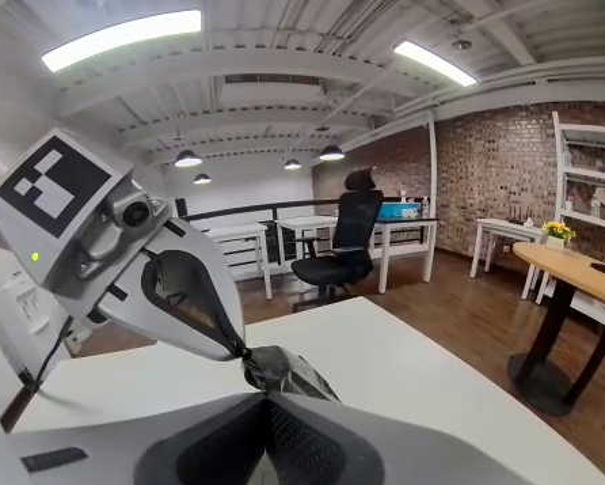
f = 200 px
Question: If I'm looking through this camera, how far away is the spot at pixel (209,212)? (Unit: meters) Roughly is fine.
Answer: ~2.44 meters

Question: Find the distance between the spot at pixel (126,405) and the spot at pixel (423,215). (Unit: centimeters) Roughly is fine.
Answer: ~266 centimeters

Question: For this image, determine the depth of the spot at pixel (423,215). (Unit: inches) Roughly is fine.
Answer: ~87 inches

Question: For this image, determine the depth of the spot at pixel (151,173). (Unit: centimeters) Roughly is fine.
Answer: ~446 centimeters

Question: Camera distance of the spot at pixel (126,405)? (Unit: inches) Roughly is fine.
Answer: ~5 inches

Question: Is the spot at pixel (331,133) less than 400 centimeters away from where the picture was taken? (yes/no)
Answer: No

